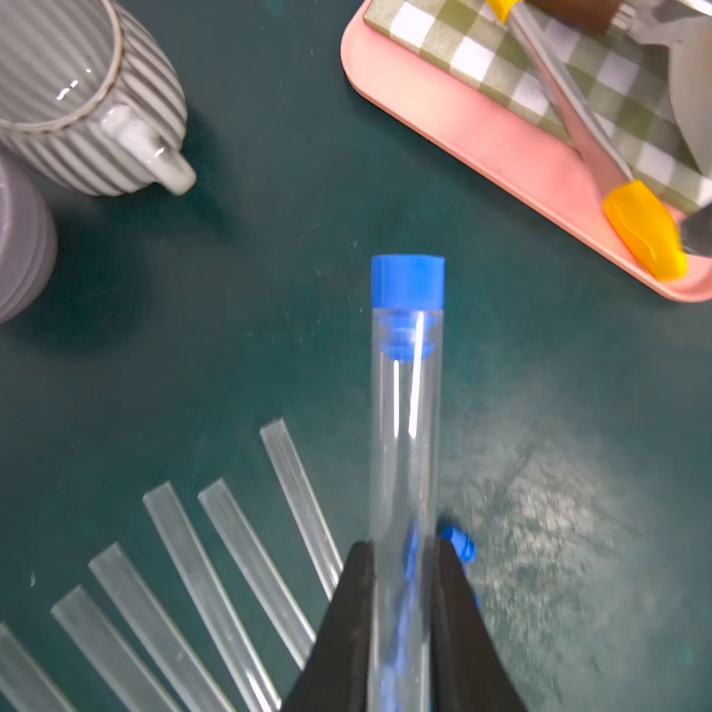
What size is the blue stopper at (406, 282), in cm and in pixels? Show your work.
Actual size: about 1.5 cm
Edge pixels: (371, 282), (444, 282)
Size in the image = 444 - 371 = 73 px
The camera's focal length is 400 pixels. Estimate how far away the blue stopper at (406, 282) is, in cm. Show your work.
Depth = focal length * actual size / size in the image = 400 * 1.5 / 73 = 8.2 cm
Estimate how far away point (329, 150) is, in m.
0.272
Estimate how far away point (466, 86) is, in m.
0.277
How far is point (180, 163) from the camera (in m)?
0.223
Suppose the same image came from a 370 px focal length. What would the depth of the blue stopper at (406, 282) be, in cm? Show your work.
Depth = focal length * actual size / size in the image = 370 * 1.5 / 73 = 7.6 cm
